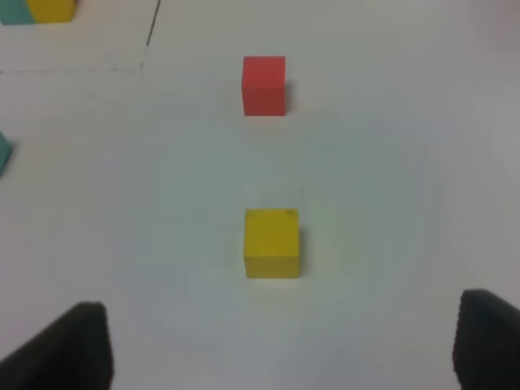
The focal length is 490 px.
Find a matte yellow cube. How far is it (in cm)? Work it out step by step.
Position in the image: (271, 235)
Edge pixels: (271, 209), (271, 278)
Span in the image = 278 - 209 = 69 px
Physical span ≈ 5.2 cm
Depth = focal length × physical span / span in the image = 490 × 5.2 / 69 = 36.9 cm
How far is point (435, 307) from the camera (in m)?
0.361
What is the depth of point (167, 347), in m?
0.350
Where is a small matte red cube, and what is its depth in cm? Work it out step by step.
Position in the image: (264, 72)
Edge pixels: (264, 57), (264, 115)
Span in the image = 115 - 57 = 58 px
Physical span ≈ 5.4 cm
Depth = focal length × physical span / span in the image = 490 × 5.4 / 58 = 45.6 cm
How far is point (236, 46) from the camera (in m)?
0.545
